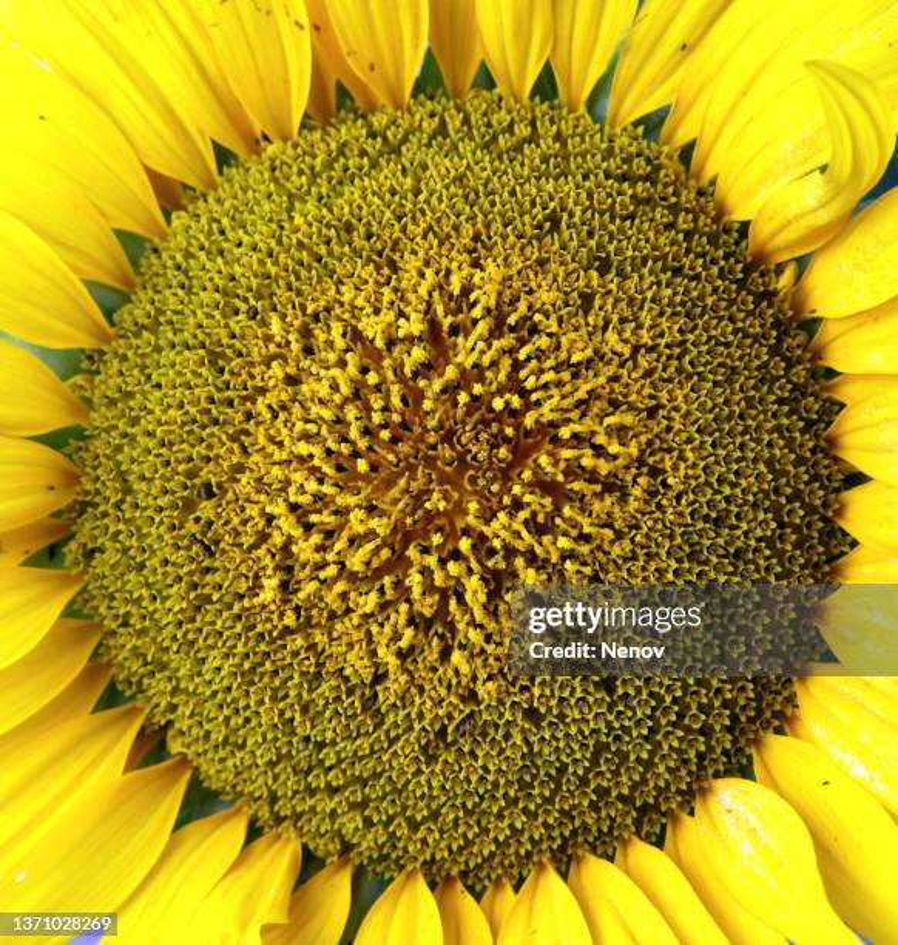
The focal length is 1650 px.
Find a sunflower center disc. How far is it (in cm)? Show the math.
Pixel: (446, 476)
Opposite edges: (304, 840), (582, 118)
Span in the image = √((582 - 304)² + (840 - 118)²) = 774 px
Physical span ≈ 14.8 cm
Depth = focal length × physical span / span in the image = 1650 × 14.8 / 774 = 31.6 cm
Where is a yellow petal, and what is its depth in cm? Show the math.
Pixel: (184, 876)
Opposite edges: (128, 939), (239, 809)
Span in the image = √((239 - 128)² + (939 - 809)²) = 171 px
Physical span ≈ 3.6 cm
Depth = focal length × physical span / span in the image = 1650 × 3.6 / 171 = 34.7 cm
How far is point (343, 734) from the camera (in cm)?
31.9
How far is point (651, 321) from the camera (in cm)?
31.1
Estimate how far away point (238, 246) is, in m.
0.328
